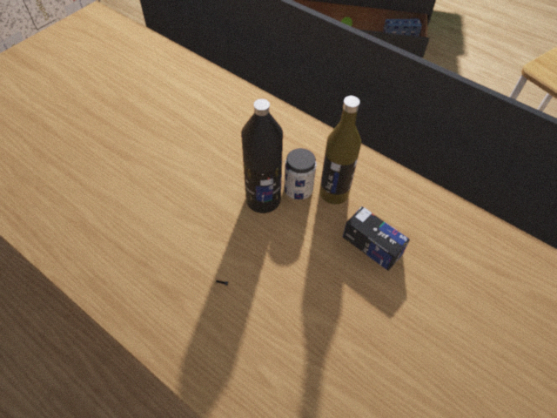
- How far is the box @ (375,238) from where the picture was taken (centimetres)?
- approx. 100.2 cm
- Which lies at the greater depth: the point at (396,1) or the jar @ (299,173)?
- the point at (396,1)
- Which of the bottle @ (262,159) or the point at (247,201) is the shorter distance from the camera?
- the bottle @ (262,159)
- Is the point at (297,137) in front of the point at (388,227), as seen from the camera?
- no
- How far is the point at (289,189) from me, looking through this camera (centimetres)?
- approx. 111.6 cm
